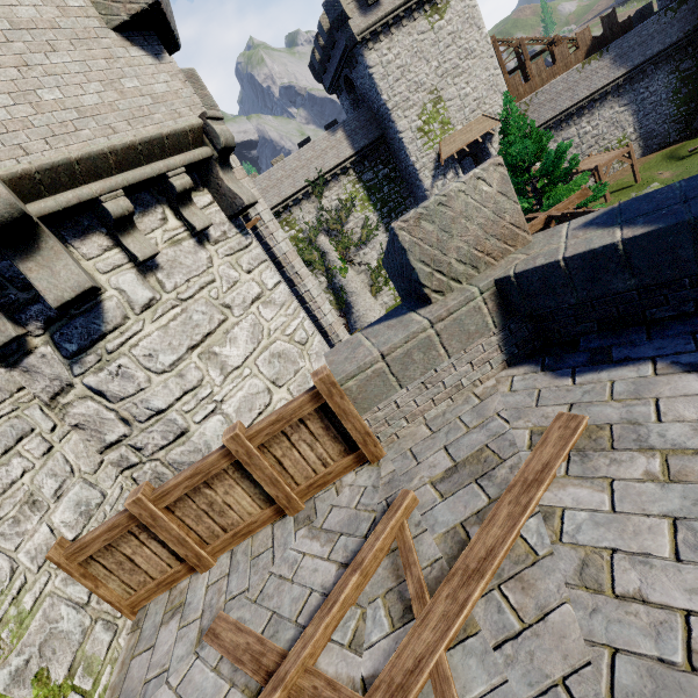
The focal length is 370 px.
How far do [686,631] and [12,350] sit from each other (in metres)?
6.61

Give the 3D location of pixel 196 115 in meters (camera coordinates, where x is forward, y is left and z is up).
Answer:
(5.67, 2.30, 3.52)

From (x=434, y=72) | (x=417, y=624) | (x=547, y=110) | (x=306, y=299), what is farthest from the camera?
(x=547, y=110)

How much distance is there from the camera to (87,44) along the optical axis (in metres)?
4.68

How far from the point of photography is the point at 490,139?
31961mm

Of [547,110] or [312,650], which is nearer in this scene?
[312,650]

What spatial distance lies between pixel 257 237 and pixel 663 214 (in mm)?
7059

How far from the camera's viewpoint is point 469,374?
421 centimetres

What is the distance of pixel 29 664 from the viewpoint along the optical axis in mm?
3053

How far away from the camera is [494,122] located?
3101cm

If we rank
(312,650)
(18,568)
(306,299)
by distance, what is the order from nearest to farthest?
(312,650), (18,568), (306,299)

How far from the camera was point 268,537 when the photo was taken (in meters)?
4.05

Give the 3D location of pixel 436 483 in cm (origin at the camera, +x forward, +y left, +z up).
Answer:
(345, -81, -126)

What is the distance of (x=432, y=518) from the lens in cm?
313

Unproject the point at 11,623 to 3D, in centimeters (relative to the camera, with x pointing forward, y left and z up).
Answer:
(311, 291, -236)

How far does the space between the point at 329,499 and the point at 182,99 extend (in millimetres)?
5983

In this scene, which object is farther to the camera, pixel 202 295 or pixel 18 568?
pixel 202 295

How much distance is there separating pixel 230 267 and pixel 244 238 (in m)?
0.75

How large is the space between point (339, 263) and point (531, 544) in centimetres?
3354

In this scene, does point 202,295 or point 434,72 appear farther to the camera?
point 434,72

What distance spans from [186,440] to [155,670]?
2.64m

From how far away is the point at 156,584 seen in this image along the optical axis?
410cm

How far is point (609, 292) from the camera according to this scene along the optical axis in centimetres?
349
